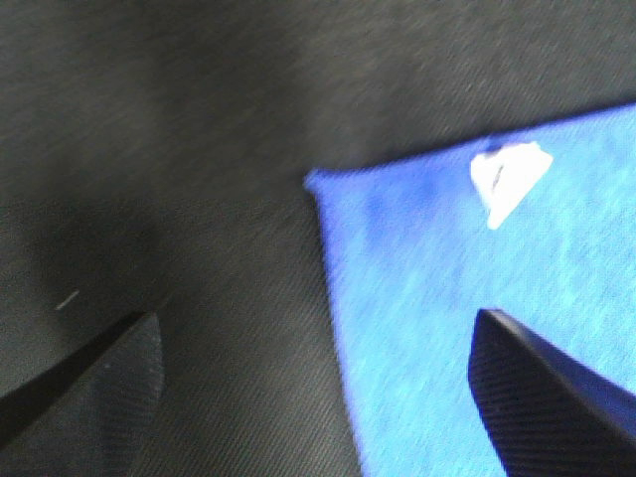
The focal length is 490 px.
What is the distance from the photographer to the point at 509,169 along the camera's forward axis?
0.588 ft

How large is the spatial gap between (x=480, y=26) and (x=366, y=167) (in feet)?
0.202

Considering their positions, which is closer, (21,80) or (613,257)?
(21,80)

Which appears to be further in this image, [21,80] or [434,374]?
[434,374]

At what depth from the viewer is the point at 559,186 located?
18.6 cm

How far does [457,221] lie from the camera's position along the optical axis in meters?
0.178

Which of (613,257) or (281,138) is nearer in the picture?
(281,138)

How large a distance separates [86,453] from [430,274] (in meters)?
0.127

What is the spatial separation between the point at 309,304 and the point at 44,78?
0.348 feet

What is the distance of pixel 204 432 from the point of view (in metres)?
0.168

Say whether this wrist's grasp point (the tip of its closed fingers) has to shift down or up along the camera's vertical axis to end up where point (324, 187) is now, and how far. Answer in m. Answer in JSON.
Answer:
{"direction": "up", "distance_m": 0.042}

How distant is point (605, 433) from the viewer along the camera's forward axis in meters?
0.071

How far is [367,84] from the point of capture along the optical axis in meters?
0.162

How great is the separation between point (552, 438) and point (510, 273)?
10.8 cm

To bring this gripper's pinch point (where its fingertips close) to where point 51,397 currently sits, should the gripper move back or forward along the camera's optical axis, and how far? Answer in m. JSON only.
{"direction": "back", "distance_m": 0.042}

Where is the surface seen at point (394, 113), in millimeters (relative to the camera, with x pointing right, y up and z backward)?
(26, 35, -166)

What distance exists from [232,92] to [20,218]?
72 millimetres

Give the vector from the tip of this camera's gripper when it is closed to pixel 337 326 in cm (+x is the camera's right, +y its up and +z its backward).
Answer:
(0.8, -0.7, -5.3)

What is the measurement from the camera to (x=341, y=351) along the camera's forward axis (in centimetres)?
17.6

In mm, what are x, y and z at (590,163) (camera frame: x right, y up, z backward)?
(104, 20, -188)

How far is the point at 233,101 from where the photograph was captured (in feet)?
0.501

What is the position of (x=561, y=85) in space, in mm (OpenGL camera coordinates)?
(89, 47, -179)

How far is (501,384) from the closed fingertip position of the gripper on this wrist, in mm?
43

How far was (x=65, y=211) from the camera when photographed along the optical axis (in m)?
0.146
